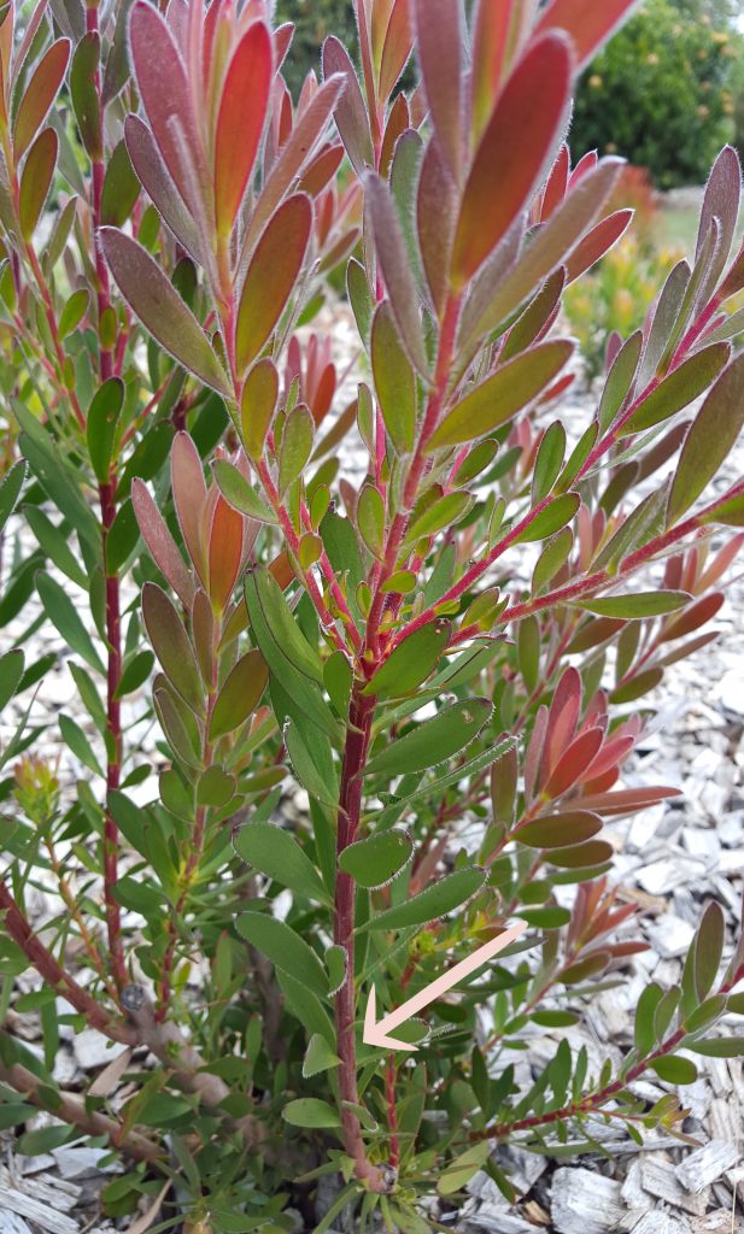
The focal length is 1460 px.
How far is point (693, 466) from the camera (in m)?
0.52
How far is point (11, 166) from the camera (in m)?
0.63
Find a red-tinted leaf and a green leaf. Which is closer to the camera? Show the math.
Red-tinted leaf: pixel (514, 152), depth ≈ 40.0 cm
Green leaf: pixel (271, 276), depth ≈ 47.9 cm
Compare the depths: 40.0 < 47.9
Answer: red-tinted leaf
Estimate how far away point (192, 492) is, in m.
0.60
